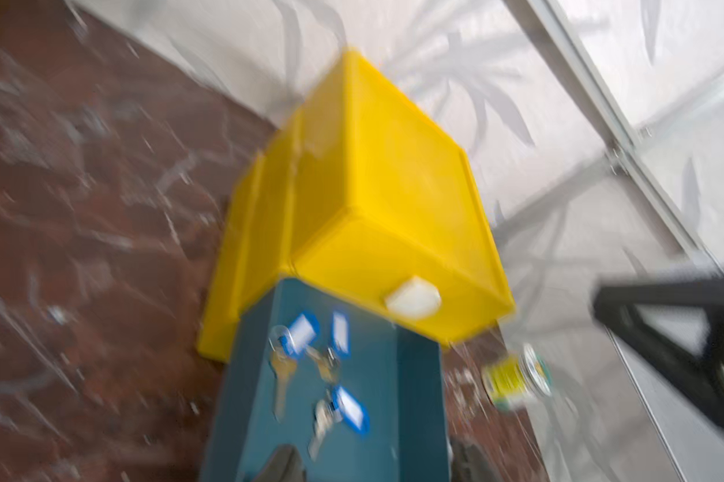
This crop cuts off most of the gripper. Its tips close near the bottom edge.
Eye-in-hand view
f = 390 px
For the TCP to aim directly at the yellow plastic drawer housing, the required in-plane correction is one centimetre left and zero centimetres up.
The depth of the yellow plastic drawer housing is twenty-three centimetres.
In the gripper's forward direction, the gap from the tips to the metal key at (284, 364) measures eighteen centimetres.
